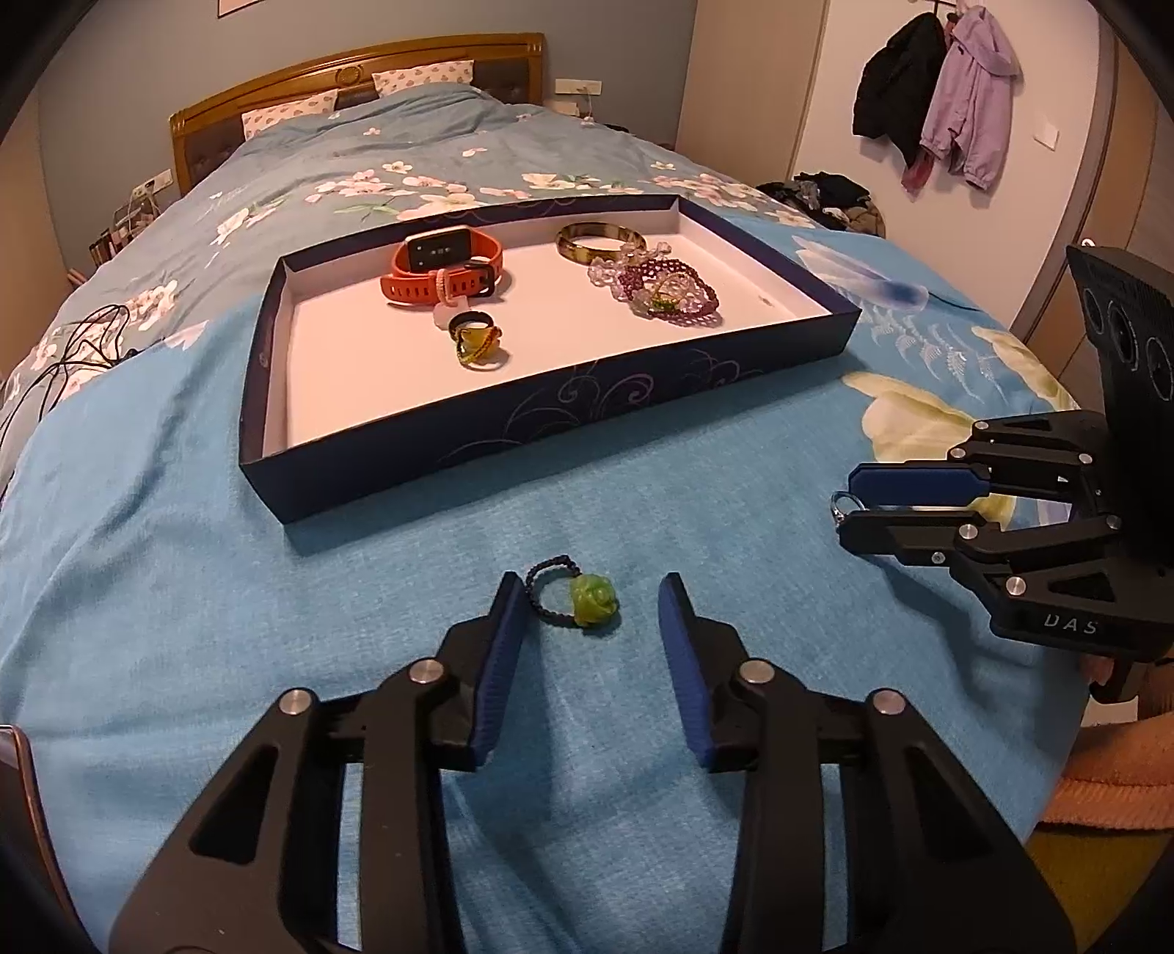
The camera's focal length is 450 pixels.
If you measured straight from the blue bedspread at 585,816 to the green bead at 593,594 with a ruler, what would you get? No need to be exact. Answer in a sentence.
In the real scene, the blue bedspread at 585,816 and the green bead at 593,594 are separated by 6 cm, point to point.
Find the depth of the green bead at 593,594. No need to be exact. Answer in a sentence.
The distance from the camera to the green bead at 593,594 is 12 cm.
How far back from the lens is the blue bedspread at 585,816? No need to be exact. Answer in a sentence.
The z-distance from the camera to the blue bedspread at 585,816 is 9 cm.
